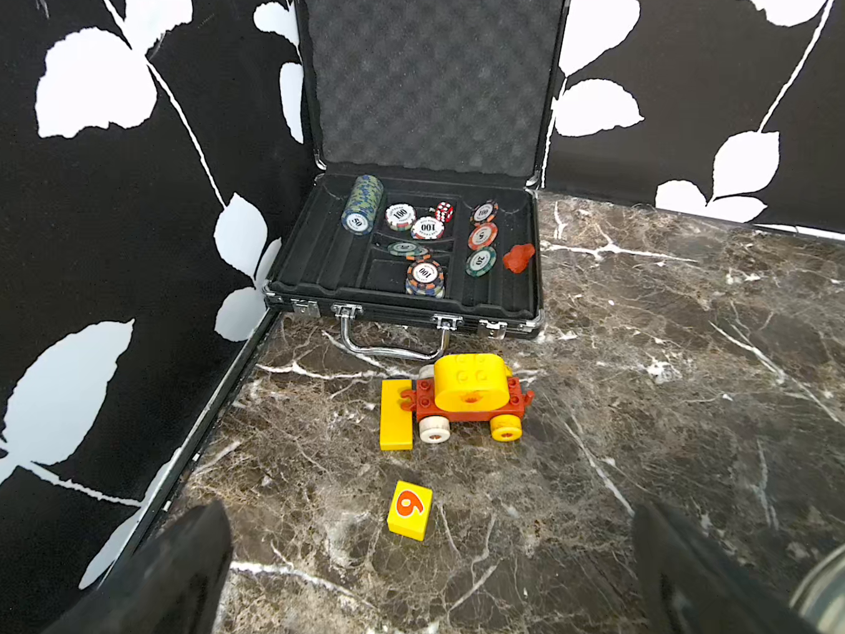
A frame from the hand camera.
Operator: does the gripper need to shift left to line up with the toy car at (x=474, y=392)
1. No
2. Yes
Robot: 1. No
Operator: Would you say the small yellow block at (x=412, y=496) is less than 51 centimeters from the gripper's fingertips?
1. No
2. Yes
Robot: 2. Yes
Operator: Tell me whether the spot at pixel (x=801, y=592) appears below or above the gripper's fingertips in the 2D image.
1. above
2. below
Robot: 2. below
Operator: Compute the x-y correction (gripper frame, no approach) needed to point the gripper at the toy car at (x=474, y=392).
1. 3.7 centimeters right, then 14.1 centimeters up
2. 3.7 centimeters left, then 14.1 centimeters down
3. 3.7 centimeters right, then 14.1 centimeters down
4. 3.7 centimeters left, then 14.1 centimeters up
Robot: 3. 3.7 centimeters right, then 14.1 centimeters down
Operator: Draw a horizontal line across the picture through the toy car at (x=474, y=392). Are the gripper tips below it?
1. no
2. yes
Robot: 2. yes
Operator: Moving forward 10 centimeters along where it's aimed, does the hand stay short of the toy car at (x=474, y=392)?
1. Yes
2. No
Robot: 1. Yes
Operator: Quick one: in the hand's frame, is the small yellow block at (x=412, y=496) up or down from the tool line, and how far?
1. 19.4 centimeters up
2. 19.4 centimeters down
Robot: 2. 19.4 centimeters down
